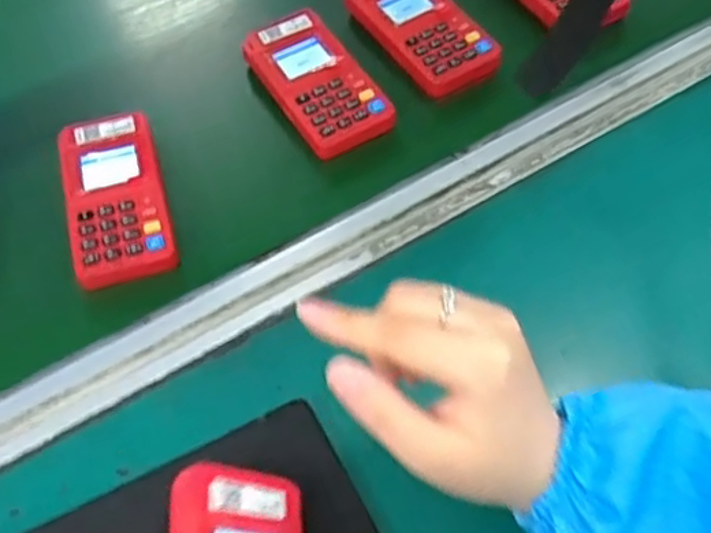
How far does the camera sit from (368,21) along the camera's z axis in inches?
23.47

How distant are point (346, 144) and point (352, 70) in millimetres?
58

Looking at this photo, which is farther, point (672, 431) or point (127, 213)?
point (127, 213)

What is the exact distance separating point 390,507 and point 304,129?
0.260 meters

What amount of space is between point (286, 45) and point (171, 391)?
26.4cm

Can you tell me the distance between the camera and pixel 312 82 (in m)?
0.555

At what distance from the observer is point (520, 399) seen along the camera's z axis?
32.2cm

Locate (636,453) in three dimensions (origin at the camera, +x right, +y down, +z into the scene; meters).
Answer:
(0.112, 0.074, 0.328)

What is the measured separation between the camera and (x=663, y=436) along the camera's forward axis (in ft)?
1.079

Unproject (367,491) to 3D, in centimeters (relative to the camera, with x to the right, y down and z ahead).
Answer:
(0.6, 11.3, 40.8)

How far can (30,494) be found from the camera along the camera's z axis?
0.413 meters

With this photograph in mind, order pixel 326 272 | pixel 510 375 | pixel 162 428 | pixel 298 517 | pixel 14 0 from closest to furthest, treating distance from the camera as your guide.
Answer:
pixel 510 375, pixel 298 517, pixel 162 428, pixel 326 272, pixel 14 0

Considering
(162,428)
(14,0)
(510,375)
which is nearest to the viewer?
(510,375)

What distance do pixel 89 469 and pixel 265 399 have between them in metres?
0.101

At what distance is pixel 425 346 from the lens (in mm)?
315

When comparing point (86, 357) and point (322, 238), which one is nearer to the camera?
point (86, 357)

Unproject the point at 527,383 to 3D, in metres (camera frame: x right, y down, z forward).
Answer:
(0.069, 0.047, 0.331)

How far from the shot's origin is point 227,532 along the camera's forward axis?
0.355m

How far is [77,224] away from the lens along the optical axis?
48.9cm

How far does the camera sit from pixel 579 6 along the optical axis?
1.331 feet

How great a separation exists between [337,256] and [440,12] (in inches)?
8.47

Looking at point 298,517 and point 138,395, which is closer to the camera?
point 298,517

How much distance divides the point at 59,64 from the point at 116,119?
4.709 feet
